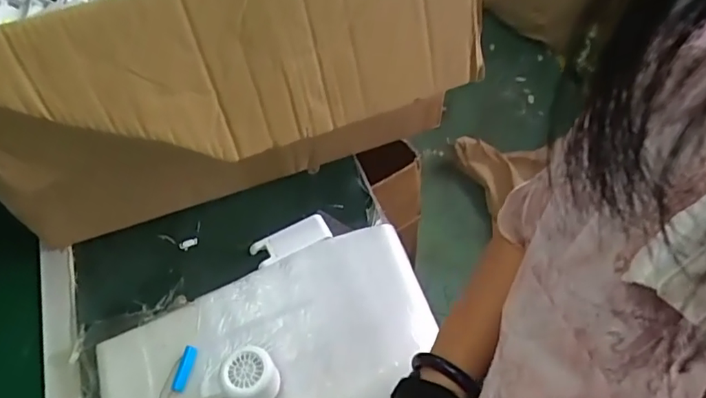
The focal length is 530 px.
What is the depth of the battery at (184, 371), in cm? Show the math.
Edges: (192, 345), (175, 391)
Actual size: about 5.6 cm
Apparent size = sqrt((192 - 175)^2 + (391 - 345)^2) = 49 px
Distance from the camera = focal length * actual size / apparent size = 530 * 5.6 / 49 = 60.6 cm
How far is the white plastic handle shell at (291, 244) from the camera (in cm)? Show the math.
Edges: (251, 254), (325, 221)
Actual size: about 10.7 cm
Apparent size = sqrt((325 - 251)^2 + (254 - 221)^2) = 81 px
Distance from the camera = focal length * actual size / apparent size = 530 * 10.7 / 81 = 70.0 cm
